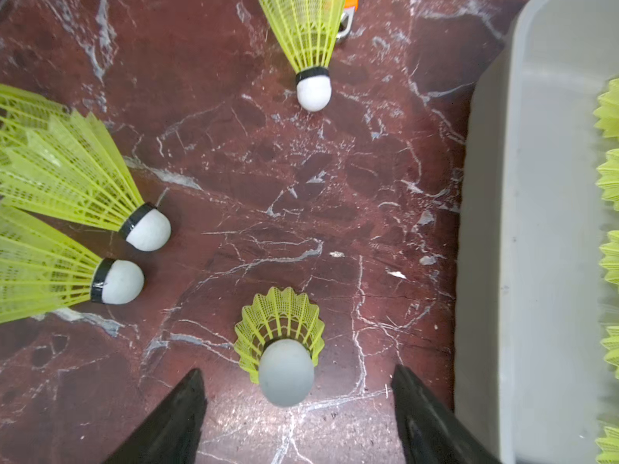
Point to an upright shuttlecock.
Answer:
(281, 333)

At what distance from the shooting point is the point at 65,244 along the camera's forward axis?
0.146 metres

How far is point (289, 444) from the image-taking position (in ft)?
0.583

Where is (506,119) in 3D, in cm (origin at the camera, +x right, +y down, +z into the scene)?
(11.7, -6.3, 16.1)

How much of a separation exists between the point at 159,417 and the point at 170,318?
0.392 feet

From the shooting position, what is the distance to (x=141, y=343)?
17.0 cm

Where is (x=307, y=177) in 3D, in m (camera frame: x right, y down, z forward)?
(-0.002, -0.039, 0.202)

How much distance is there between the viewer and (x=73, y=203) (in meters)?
0.138

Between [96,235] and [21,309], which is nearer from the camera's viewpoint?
[21,309]

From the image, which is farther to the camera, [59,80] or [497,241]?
[59,80]

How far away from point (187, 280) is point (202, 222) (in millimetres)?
40

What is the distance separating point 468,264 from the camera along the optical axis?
18.7 cm

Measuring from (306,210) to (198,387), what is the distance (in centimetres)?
13.4

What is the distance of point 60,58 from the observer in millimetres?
183

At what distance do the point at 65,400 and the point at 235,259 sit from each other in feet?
0.437

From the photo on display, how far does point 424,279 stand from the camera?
207 millimetres

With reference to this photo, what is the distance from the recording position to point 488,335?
0.153 meters

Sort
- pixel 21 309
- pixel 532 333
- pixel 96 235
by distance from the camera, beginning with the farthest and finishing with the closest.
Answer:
pixel 532 333 > pixel 96 235 > pixel 21 309
